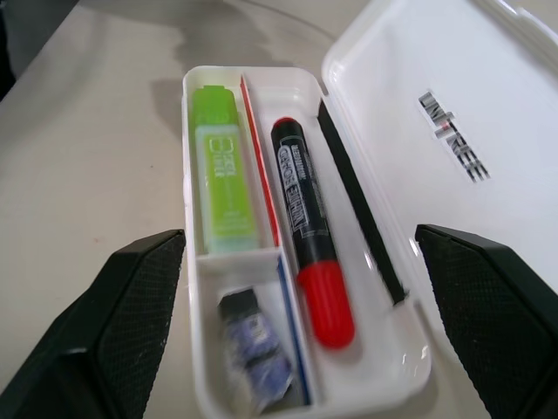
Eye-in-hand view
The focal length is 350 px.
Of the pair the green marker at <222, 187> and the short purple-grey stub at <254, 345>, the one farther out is the green marker.
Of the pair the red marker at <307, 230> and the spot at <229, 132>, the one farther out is the spot at <229, 132>.
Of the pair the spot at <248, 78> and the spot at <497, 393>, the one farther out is the spot at <248, 78>.
